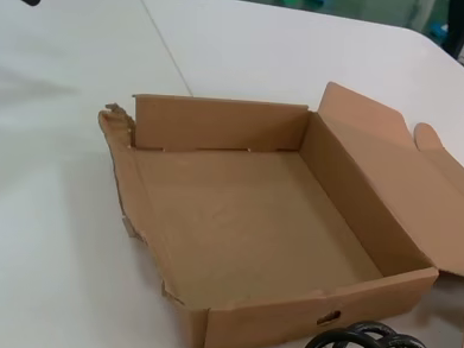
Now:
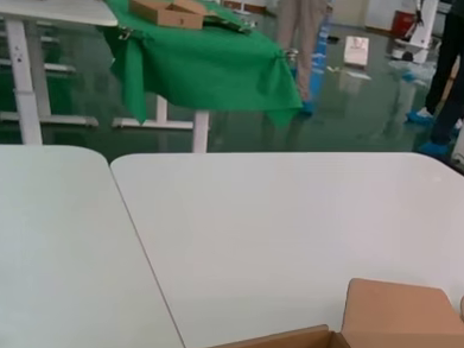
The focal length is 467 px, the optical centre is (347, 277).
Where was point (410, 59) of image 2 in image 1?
out of view
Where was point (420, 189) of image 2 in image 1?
[408, 59]
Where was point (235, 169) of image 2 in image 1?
[247, 15]
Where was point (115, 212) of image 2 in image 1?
[148, 27]
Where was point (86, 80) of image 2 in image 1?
out of view
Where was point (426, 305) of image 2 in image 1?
[387, 122]
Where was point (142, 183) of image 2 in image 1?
[169, 11]
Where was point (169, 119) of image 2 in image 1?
out of view
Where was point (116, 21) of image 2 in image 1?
out of view
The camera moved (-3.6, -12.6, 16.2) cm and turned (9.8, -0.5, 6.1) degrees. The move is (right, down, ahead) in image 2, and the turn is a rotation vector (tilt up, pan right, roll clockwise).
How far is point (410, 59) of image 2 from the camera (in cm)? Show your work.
In image 1: out of view, so can't triangulate
Depth ≈ 539.9 cm
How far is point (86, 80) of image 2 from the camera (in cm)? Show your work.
In image 1: out of view, so can't triangulate
Depth ≈ 283.1 cm
